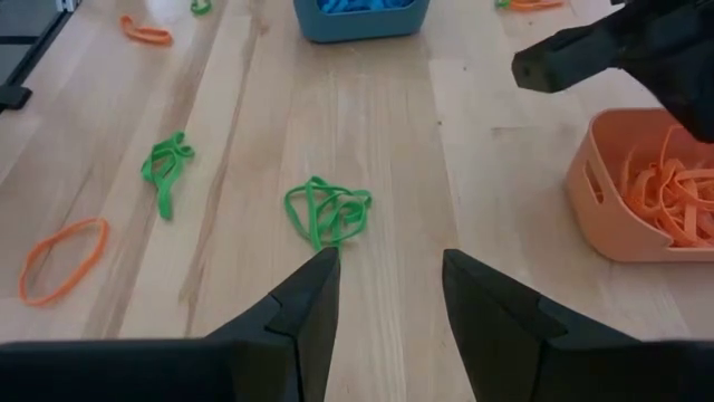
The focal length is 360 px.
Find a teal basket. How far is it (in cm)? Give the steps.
Location: (326, 28)
Opposite edges: (299, 21), (423, 21)
Apparent size = 423 − 299 = 124 px
True size ≈ 13.1 cm
Distance from the camera = focal length × true size ÷ apparent size = 360 × 13.1 ÷ 124 = 38.0 cm
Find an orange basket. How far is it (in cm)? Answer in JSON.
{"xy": [630, 241], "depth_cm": 22.7}
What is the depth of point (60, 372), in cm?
3.5
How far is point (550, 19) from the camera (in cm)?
42.0
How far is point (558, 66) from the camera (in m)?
0.183
